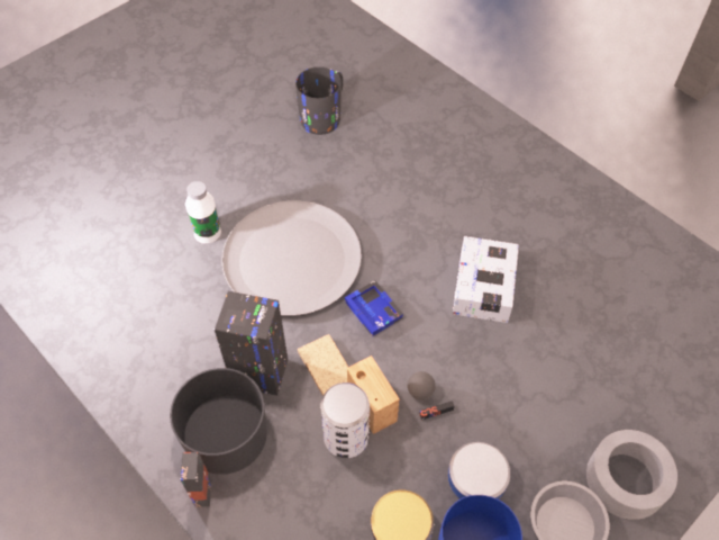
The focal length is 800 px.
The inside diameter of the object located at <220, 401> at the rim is 126 mm.
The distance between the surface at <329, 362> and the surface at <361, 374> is 87 mm.
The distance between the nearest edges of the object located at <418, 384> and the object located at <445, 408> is 15 mm.
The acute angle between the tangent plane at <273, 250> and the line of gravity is 90 degrees.
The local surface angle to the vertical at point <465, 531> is 90 degrees.
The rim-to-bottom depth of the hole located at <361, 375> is 13 mm.
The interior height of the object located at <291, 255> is 13 mm.
